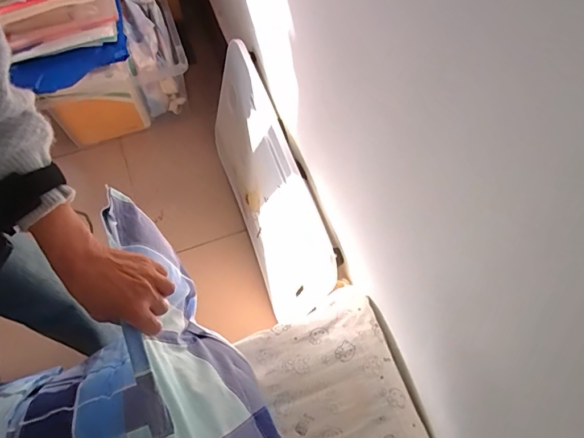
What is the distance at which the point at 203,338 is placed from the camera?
1.919ft

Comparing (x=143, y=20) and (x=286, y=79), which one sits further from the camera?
(x=143, y=20)

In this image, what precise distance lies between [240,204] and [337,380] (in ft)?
2.076

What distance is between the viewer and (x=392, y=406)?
60.1cm

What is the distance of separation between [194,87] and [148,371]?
3.361 ft

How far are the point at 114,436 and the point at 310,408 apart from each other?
0.245m

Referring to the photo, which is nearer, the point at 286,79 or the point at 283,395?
the point at 283,395

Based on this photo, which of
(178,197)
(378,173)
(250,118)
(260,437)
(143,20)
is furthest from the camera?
(178,197)

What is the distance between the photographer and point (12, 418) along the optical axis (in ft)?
1.824

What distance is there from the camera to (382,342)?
25.36 inches

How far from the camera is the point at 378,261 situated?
70.5 centimetres

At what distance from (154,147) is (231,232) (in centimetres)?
33.9

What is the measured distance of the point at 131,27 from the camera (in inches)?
41.51

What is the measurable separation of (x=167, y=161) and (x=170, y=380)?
33.65 inches

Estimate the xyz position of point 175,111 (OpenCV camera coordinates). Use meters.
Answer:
(-0.329, -0.303, 1.230)

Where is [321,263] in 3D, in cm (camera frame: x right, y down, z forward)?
(5.1, 7.8, 78.9)

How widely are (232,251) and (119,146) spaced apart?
44.8cm

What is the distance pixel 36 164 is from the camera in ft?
1.259

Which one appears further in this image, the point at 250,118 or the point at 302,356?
the point at 250,118

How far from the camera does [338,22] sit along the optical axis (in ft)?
1.776

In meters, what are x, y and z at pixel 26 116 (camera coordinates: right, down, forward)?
(-0.235, -0.091, 0.379)

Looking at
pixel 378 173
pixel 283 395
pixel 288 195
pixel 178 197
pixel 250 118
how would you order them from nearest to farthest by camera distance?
1. pixel 283 395
2. pixel 378 173
3. pixel 288 195
4. pixel 250 118
5. pixel 178 197

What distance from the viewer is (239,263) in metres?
1.129
